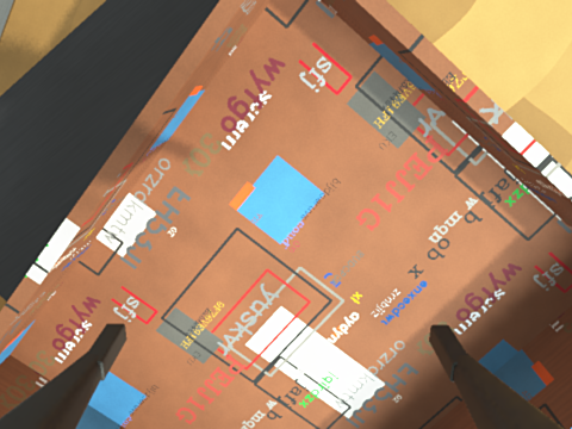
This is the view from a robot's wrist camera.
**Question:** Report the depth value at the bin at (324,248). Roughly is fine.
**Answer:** around 10 inches

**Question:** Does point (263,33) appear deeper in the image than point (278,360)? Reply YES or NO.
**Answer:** NO

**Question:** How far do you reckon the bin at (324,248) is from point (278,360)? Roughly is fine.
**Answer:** around 3 inches

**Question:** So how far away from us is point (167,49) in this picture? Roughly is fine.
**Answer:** around 9 inches

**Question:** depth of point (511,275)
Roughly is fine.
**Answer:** around 10 inches

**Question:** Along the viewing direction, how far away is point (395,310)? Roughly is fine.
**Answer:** around 11 inches

